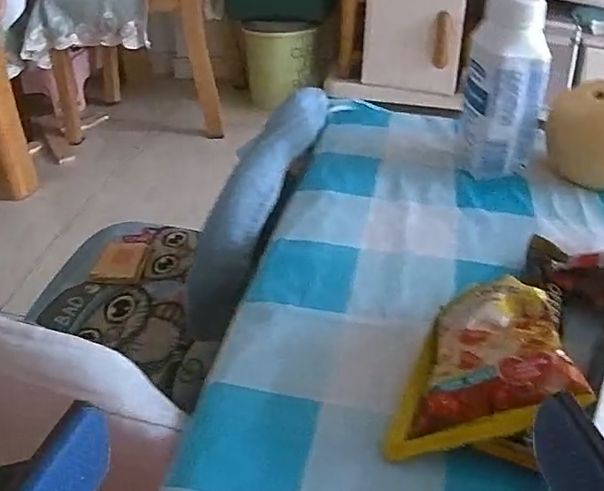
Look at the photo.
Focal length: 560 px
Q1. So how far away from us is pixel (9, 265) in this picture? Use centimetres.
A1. 103.4 cm

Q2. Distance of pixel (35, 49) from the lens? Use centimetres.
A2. 119.7 cm

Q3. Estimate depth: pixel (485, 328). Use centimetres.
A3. 21.8 cm

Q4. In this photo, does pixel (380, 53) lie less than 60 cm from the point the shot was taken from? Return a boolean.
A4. false

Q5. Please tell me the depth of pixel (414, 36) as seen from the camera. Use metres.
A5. 1.273 m

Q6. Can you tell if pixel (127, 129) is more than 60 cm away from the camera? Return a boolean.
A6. true

